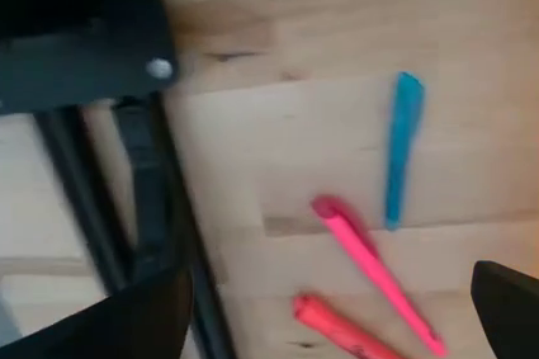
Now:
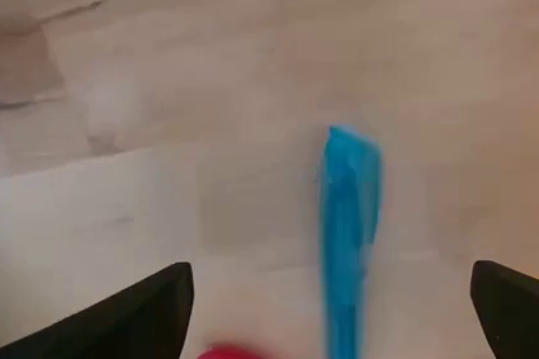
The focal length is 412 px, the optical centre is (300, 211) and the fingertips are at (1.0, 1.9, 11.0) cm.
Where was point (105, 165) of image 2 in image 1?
[287, 87]
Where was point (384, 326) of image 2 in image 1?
[417, 189]
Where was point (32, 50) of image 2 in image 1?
[265, 28]
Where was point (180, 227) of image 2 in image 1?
[315, 123]
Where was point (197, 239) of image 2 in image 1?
[322, 130]
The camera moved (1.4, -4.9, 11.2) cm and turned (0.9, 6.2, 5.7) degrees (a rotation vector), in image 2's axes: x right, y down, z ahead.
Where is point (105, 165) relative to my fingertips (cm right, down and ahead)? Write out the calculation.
Same point in image 1: (287, 87)
Lens distortion: small
With the camera's turn undone = (287, 87) rotated by (-0.9, -6.2, -5.7) degrees = (230, 97)
Parallax in x = 230 − 105 = 125 px
Pixels from centre = 230 − 300 = -70 px
Depth = (focal length × move right − pixels from centre × move ahead) ÷ parallax = (412 × 1.4 − (-70) × 11.2) ÷ 125 = (576.8 − (-784)) ÷ 125 = 1360.8 ÷ 125 = 10.9 cm
Right of the camera = (x − centre x) × depth ÷ focal length = (105 − 300) × 10.9 ÷ 412 = -5.2 cm
Down from the camera = (y − centre y) × depth ÷ focal length = (165 − 211) × 10.9 ÷ 412 = -1.2 cm
From the fingertips = (right, down, depth) − fingertips = (-5.2, -1.2, 10.9) − (1.0, 1.9, 11.0) = (-6.2, -3.1, -0.1) cm
Would closing now pinch that exact spot? no
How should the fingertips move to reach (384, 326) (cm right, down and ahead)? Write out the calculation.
Same point in image 1: (417, 189)
Lens distortion: small
With the camera's turn undone = (417, 189) rotated by (-0.9, -6.2, -5.7) degrees = (368, 187)
Parallax in y = 187 − 326 = -139 px
Pixels from centre = 187 − 211 = -24 px
Depth = (focal length × move down − pixels from centre × move ahead) ÷ parallax = (412 × (-4.9) − (-24) × 11.2) ÷ (-139) = (-2018.8 − (-268.8)) ÷ (-139) = -1750 ÷ (-139) = 12.6 cm
Right of the camera = (x − centre x) × depth ÷ focal length = (384 − 300) × 12.6 ÷ 412 = 2.6 cm
Down from the camera = (y − centre y) × depth ÷ focal length = (326 − 211) × 12.6 ÷ 412 = 3.5 cm
From the fingertips = (right, down, depth) − fingertips = (2.6, 3.5, 12.6) − (1.0, 1.9, 11.0) = (1.6, 1.6, 1.6) cm
Would closing now pinch that exact spot? no
